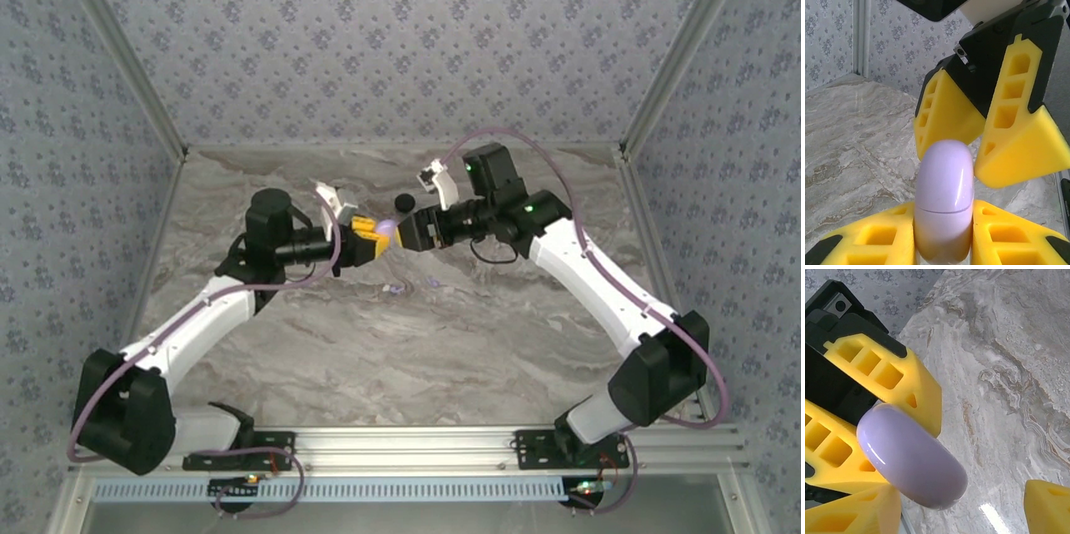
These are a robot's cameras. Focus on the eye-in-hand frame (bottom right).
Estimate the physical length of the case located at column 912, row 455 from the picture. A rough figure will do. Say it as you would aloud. Forty-six millimetres.
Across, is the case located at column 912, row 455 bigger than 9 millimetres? Yes.
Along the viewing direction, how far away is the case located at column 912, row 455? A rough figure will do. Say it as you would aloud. Eighty-six millimetres.
